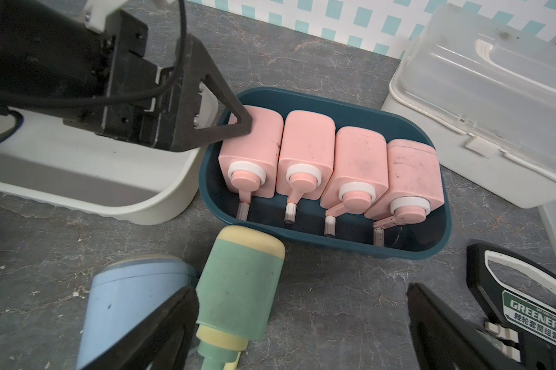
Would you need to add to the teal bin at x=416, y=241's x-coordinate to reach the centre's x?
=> No.
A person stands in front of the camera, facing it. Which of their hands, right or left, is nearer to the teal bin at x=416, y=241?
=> Left.
